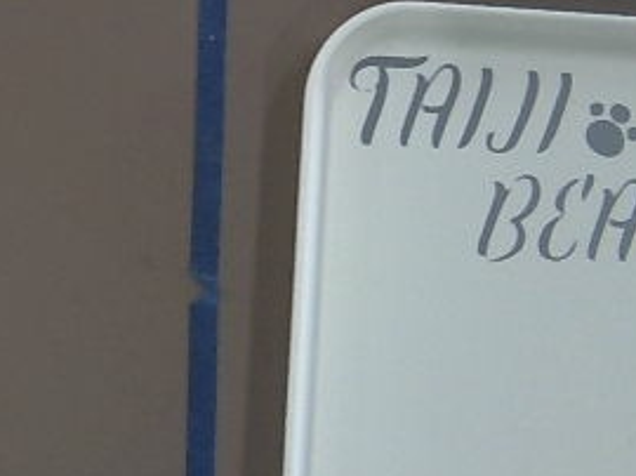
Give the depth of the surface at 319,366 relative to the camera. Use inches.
Approximately 14.9 in
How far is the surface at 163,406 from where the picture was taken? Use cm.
Approximately 37.0 cm
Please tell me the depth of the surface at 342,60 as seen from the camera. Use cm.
Approximately 36.9 cm
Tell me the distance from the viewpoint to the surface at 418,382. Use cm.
Approximately 38.7 cm
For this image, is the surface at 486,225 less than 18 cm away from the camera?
No
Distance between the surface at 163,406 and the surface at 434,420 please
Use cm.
Approximately 9.2 cm
